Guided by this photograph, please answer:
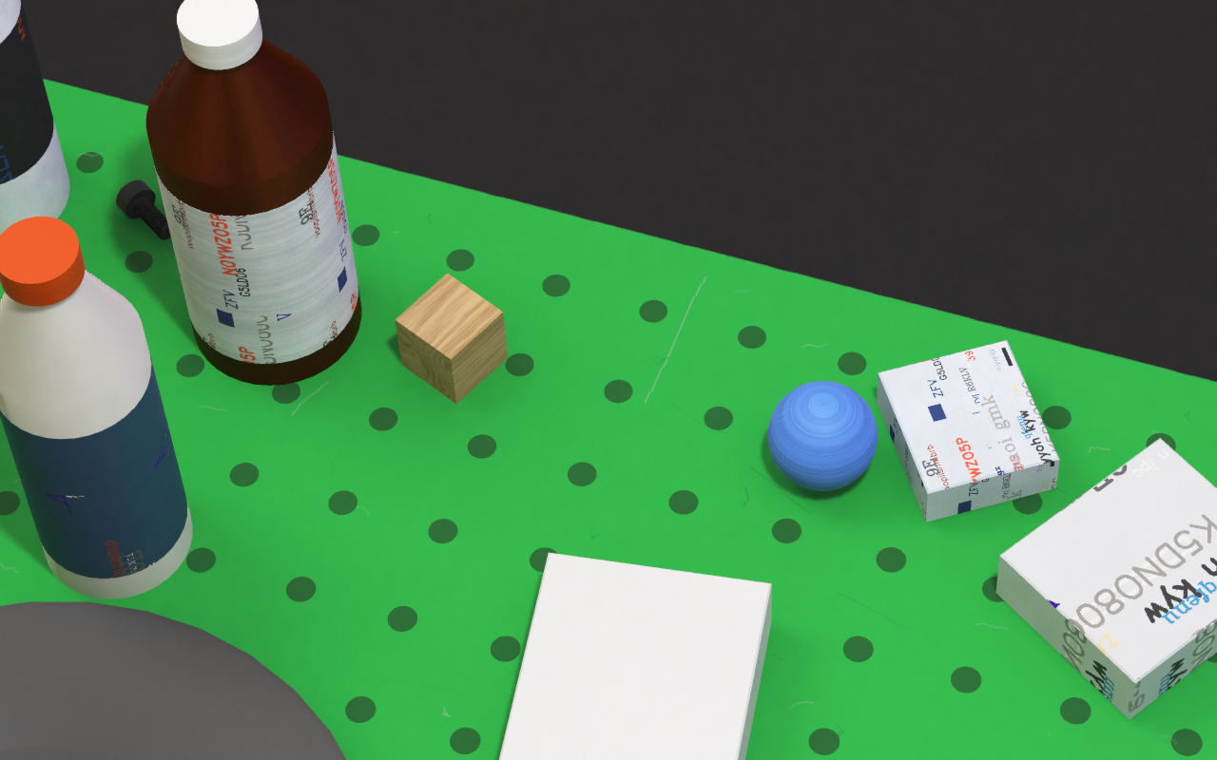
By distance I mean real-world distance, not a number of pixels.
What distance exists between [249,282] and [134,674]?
159 millimetres

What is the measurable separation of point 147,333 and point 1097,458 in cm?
38.9

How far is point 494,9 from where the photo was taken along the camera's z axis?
2325 mm

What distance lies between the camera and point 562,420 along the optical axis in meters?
1.348

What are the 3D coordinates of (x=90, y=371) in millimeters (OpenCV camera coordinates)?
(-184, -3, 1200)

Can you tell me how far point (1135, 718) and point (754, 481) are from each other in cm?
17.8

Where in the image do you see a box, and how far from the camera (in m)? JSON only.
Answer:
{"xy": [1125, 579], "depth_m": 1.261}

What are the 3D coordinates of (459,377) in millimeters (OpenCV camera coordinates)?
(-59, -1, 1344)

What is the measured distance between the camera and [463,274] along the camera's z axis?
1393mm

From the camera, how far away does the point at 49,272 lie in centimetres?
117.0

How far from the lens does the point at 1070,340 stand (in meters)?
2.140

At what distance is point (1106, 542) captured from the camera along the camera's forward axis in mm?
1271

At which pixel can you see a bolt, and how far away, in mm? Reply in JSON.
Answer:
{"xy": [143, 207], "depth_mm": 1407}

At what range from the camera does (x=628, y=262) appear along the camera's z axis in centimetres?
139.3

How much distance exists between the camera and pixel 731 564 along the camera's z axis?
1.305 meters

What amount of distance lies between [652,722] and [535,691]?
4.5cm

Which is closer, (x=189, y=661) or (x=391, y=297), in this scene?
(x=189, y=661)

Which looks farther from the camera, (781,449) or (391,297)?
(391,297)

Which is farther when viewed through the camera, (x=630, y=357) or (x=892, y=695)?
(x=630, y=357)
